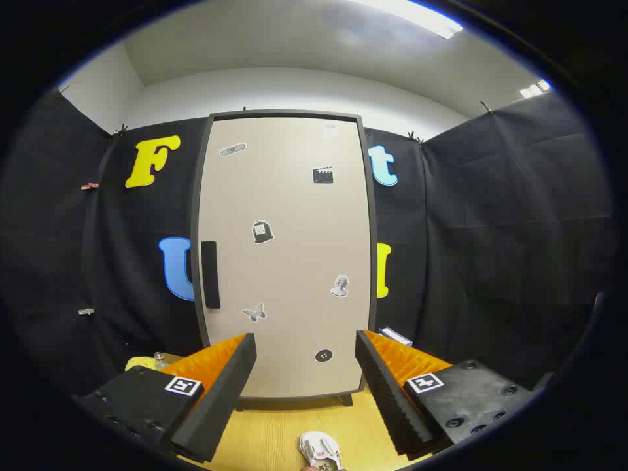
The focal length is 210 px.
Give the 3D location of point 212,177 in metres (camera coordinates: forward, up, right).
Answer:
(0.384, 0.136, -0.203)

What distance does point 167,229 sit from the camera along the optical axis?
0.765 meters

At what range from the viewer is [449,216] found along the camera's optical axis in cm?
98.4

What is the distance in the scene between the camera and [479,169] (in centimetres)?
78.2

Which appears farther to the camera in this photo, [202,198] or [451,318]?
[451,318]

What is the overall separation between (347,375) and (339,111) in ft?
4.585

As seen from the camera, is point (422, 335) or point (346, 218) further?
point (422, 335)

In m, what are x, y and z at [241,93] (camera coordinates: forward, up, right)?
(0.955, 0.983, -0.417)

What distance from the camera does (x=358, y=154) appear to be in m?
0.448

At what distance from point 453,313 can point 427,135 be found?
51.47 inches

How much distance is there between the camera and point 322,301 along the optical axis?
0.404 m

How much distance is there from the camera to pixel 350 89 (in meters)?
1.115

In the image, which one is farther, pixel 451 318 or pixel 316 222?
pixel 451 318

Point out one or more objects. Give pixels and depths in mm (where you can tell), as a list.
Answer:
- dark handle (210, 274): 358 mm
- wooden bench (268, 438)
- white shoe (320, 450)

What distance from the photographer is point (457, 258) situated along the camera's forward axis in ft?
3.004

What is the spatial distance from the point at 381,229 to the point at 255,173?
2.519 feet

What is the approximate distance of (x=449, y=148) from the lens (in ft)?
3.142

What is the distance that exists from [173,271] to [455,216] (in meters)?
1.375
